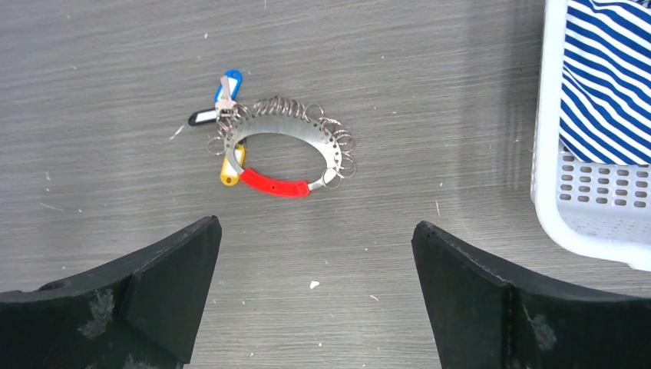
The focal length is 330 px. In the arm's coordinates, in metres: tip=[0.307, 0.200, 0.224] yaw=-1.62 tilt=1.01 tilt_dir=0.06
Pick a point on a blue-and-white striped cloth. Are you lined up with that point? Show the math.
Blue-and-white striped cloth: at (606, 61)
Spot straight below the gripper: (353, 230)
Gap right in the picture ~ 0.224 m
Gap up in the picture ~ 0.142 m
Picture right, in the arm's axes = (cos(yaw), sin(yaw)) = (cos(-1.62), sin(-1.62)) = (-0.049, -0.999)
Picture up, in the arm's axes = (-sin(yaw), cos(yaw)) = (0.999, -0.049)
Move = gap right * picture right + gap up * picture up = 0.224 * (-0.049, -0.999) + 0.142 * (0.999, -0.049) = (0.131, -0.231) m
Goal = tip + move = (0.307, 0.200) + (0.131, -0.231) = (0.438, -0.031) m
Distance to move = sqrt(0.131**2 + (-0.231)**2) = 0.266 m
Lined up (within 0.02 m)? 0.266 >= 0.02, so no
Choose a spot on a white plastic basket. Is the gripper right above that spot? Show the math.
White plastic basket: at (589, 196)
Spot straight below the gripper: (353, 230)
Gap right in the picture ~ 0.229 m
Gap up in the picture ~ 0.031 m
Picture right, in the arm's axes = (cos(yaw), sin(yaw)) = (cos(-1.62), sin(-1.62)) = (-0.049, -0.999)
Picture up, in the arm's axes = (-sin(yaw), cos(yaw)) = (0.999, -0.049)
Move = gap right * picture right + gap up * picture up = 0.229 * (-0.049, -0.999) + 0.031 * (0.999, -0.049) = (0.020, -0.230) m
Goal = tip + move = (0.307, 0.200) + (0.020, -0.230) = (0.327, -0.030) m
Distance to move = sqrt(0.020**2 + (-0.230)**2) = 0.231 m
Lined up (within 0.02 m)? 0.231 >= 0.02, so no
